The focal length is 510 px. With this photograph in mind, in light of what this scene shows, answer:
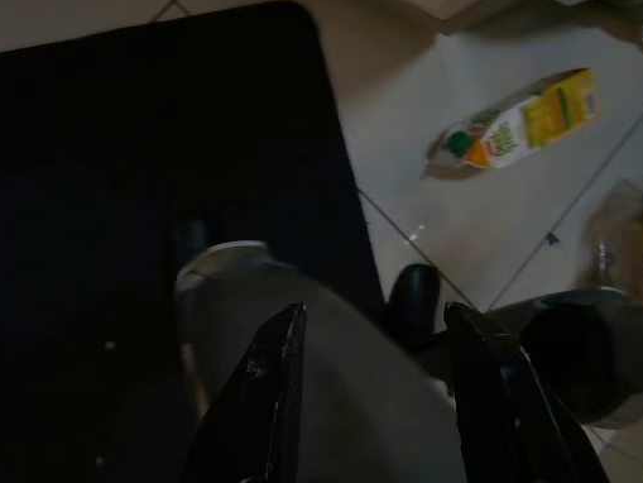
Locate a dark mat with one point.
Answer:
(125, 210)

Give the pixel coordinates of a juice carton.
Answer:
(522, 123)

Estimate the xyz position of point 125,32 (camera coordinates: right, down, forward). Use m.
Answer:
(-0.217, -0.232, 0.575)

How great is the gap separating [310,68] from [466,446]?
60.2 centimetres

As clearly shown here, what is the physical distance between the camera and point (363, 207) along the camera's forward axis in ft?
2.227

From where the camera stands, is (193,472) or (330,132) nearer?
(193,472)

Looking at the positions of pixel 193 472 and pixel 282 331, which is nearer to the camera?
pixel 193 472

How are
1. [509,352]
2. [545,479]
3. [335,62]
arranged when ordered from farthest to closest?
[335,62]
[509,352]
[545,479]

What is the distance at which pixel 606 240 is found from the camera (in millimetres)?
783

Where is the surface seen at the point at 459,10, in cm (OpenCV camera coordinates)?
(15.5, -25.8, 56.6)

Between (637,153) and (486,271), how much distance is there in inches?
12.82

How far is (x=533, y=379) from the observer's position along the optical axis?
79 millimetres

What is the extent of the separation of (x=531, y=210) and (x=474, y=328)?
0.720 m

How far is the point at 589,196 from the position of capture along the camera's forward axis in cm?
77.9

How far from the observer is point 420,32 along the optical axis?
667 millimetres

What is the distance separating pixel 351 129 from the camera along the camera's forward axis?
2.169 feet

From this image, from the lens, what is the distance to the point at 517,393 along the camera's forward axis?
77 millimetres

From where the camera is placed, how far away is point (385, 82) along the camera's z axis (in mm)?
665

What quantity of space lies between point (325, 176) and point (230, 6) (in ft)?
0.746
